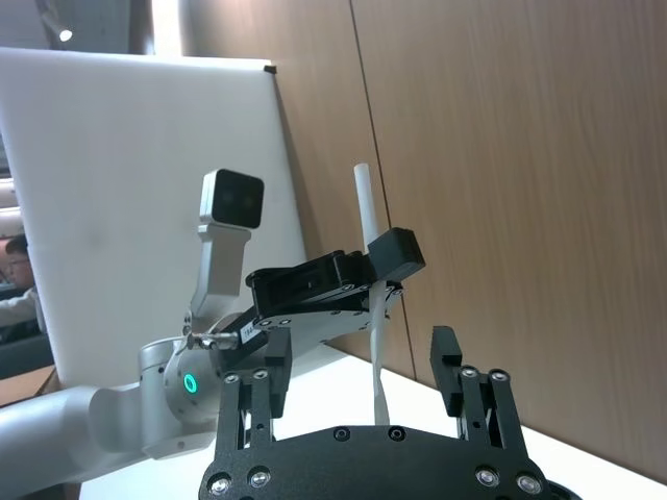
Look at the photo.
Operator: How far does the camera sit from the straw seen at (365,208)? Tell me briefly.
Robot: Measured from the camera, the straw seen at (365,208) is 20.4 centimeters away.
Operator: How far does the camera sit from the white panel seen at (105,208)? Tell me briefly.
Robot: Measured from the camera, the white panel seen at (105,208) is 75.7 centimeters away.
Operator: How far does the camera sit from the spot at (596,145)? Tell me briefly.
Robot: Measured from the camera, the spot at (596,145) is 37.2 centimeters away.
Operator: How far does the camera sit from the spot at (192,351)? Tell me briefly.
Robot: Measured from the camera, the spot at (192,351) is 28.0 centimeters away.
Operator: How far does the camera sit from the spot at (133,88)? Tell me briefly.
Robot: Measured from the camera, the spot at (133,88) is 78.4 centimeters away.
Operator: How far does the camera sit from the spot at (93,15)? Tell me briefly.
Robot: Measured from the camera, the spot at (93,15) is 310.7 centimeters away.
